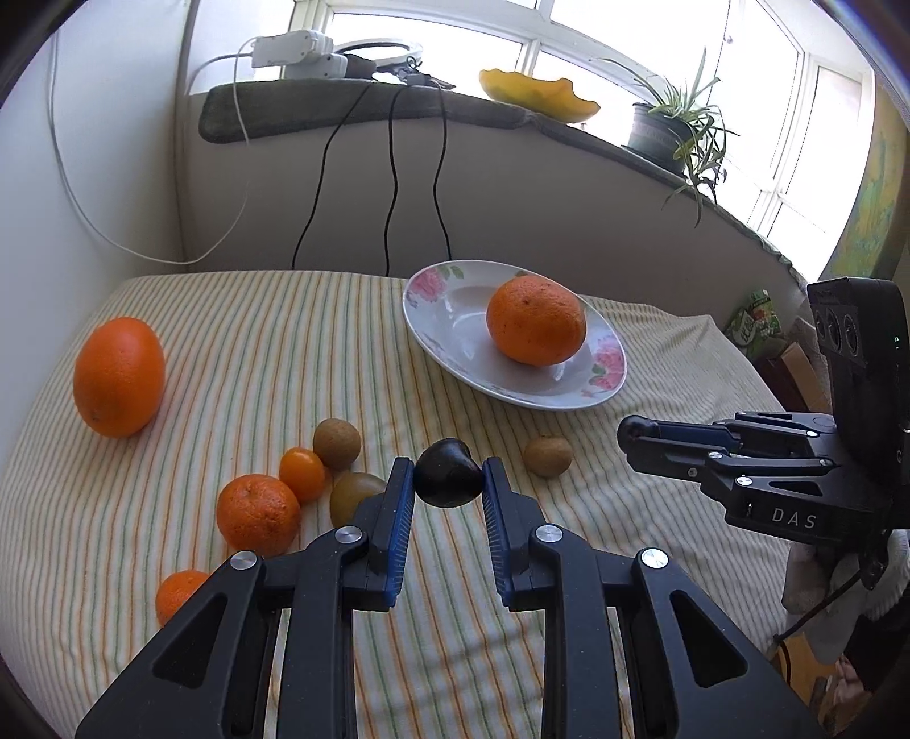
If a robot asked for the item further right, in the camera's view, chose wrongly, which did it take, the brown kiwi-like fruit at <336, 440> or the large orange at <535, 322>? the brown kiwi-like fruit
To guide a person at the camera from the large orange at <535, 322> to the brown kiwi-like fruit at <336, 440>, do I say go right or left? left
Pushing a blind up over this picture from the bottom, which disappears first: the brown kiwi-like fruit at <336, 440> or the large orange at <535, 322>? the brown kiwi-like fruit
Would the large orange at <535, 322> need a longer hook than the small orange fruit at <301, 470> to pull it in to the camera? yes
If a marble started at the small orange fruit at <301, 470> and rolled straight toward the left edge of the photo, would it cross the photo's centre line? no
